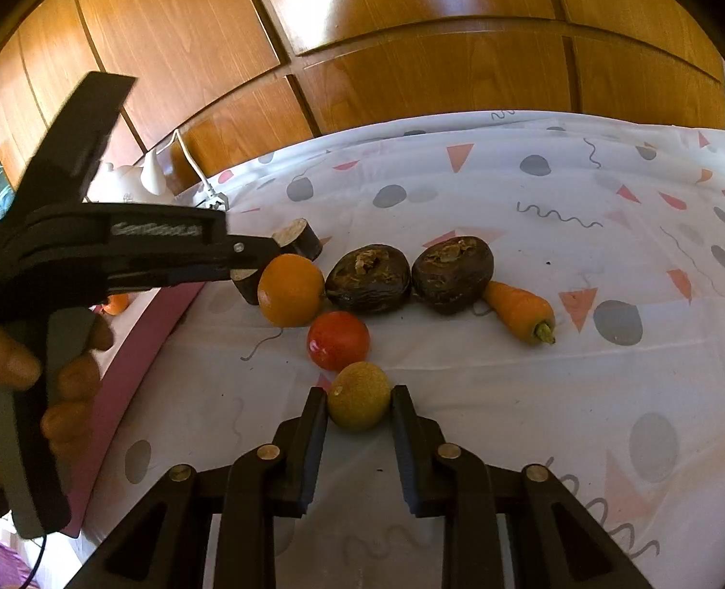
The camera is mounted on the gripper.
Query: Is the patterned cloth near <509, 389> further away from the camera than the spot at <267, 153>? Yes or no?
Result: no
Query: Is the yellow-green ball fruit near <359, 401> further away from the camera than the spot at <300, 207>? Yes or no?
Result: no
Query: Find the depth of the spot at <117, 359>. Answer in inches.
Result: The depth is 5.9 inches.
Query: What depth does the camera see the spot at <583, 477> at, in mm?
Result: It's roughly 68 millimeters from the lens.
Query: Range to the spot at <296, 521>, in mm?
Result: The camera is 87 millimeters from the spot at <296, 521>.
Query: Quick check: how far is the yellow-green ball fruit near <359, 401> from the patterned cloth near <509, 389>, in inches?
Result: It comes to 2.4 inches.
